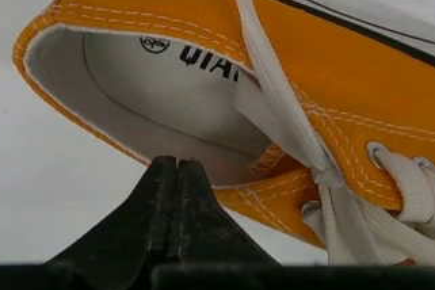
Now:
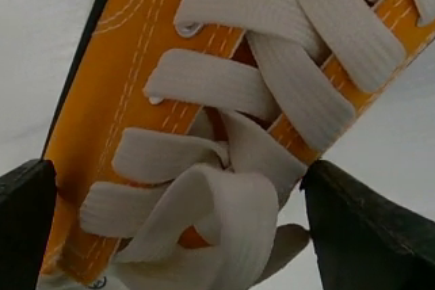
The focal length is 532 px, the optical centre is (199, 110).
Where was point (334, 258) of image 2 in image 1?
on the gripper
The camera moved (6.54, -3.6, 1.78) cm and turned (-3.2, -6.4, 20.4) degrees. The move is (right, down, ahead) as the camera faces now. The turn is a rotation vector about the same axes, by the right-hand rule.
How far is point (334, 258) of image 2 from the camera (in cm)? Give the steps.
Same point in image 1: it moves with the camera, so can't triangulate
Depth by eye ≈ 12.0 cm
